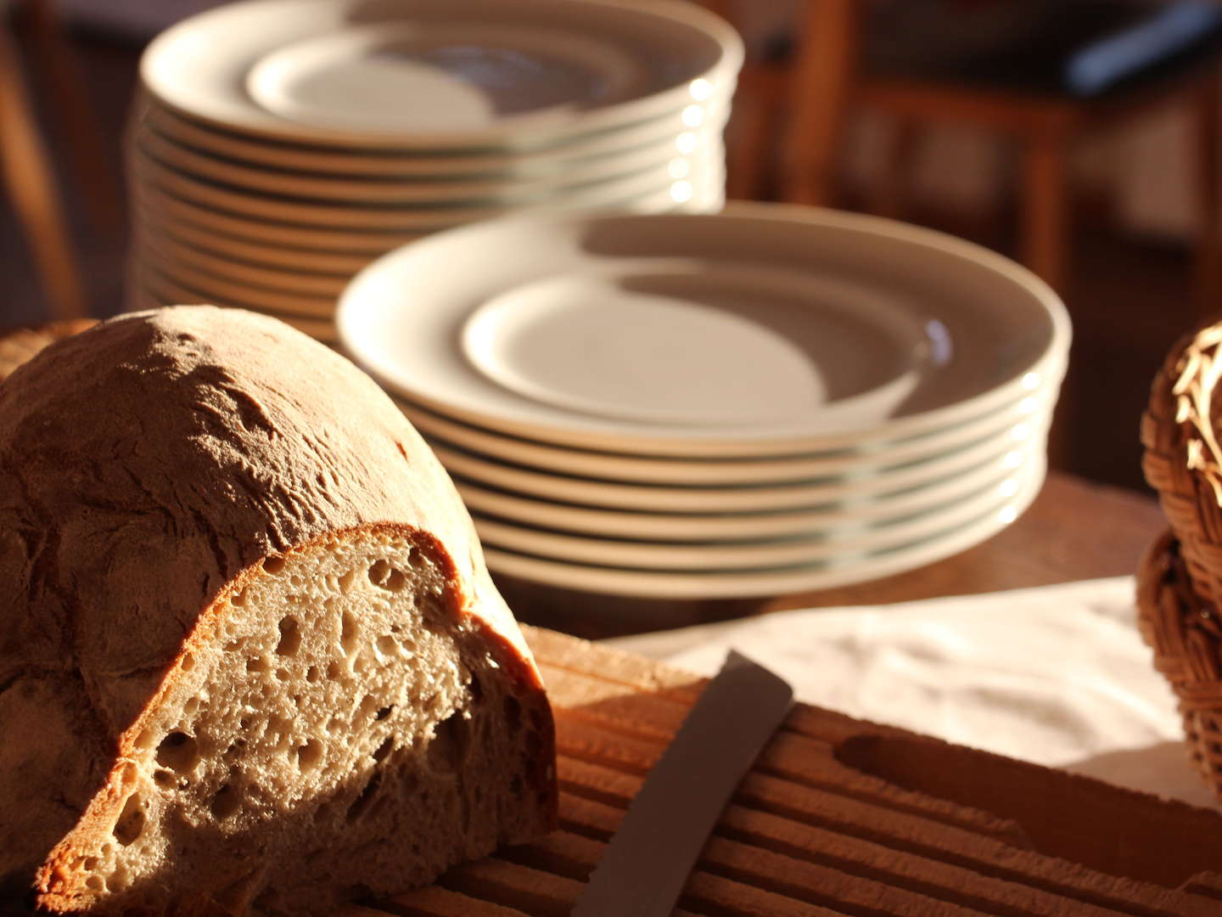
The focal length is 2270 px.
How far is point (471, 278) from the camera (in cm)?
83.3
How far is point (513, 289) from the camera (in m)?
0.834
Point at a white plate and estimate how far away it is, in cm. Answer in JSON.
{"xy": [705, 331], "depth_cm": 82.4}
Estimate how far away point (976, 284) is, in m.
0.820
